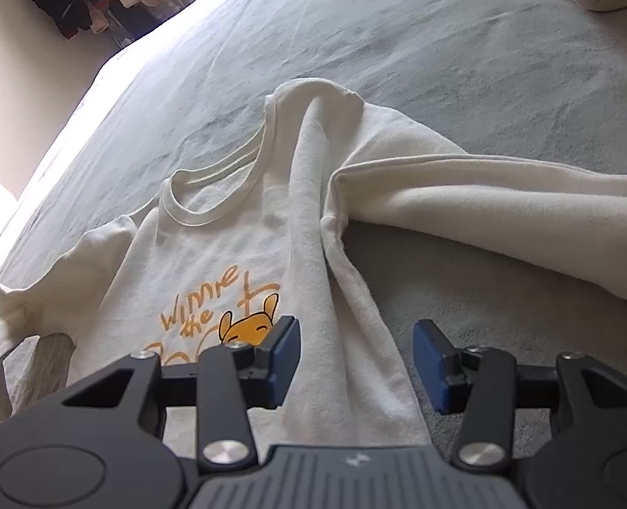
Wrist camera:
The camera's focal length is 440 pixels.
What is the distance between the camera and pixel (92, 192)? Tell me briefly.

I'd estimate 64.6cm.

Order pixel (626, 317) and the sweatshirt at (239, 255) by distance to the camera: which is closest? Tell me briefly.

Looks like pixel (626, 317).

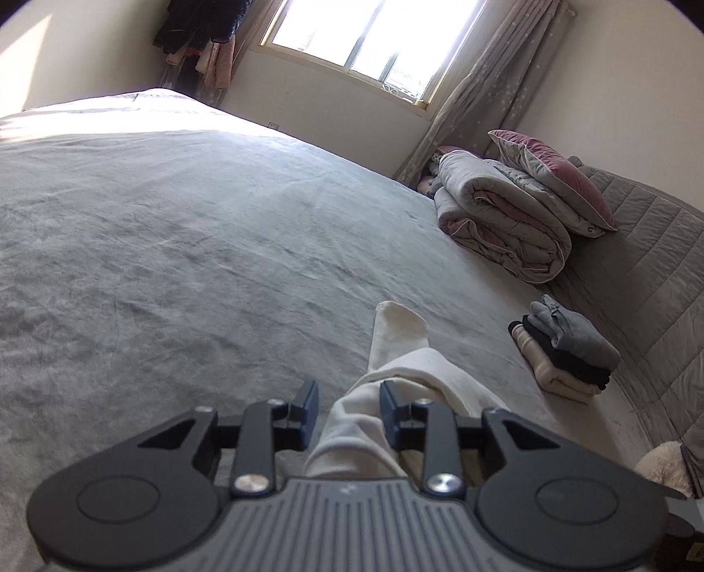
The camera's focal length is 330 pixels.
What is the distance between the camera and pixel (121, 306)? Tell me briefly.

I'd estimate 26.0cm.

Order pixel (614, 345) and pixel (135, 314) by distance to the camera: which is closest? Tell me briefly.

Looks like pixel (135, 314).

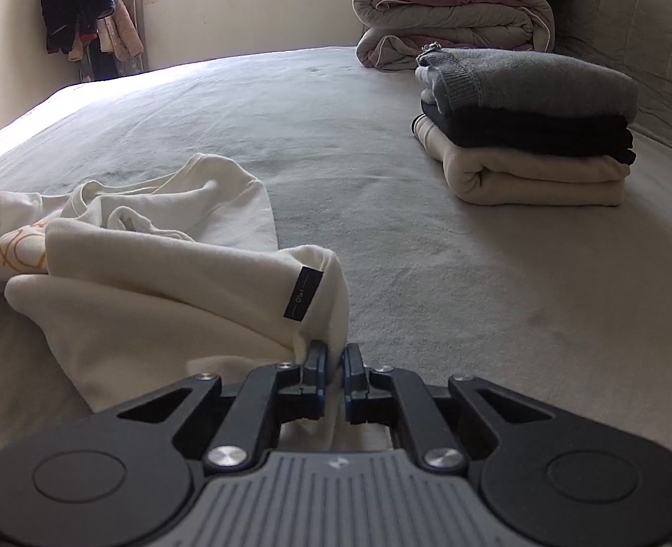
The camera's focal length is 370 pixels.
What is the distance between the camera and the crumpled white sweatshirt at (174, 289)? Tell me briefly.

I'd estimate 14.2cm.

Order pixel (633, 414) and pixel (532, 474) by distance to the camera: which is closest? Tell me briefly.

Looks like pixel (532, 474).

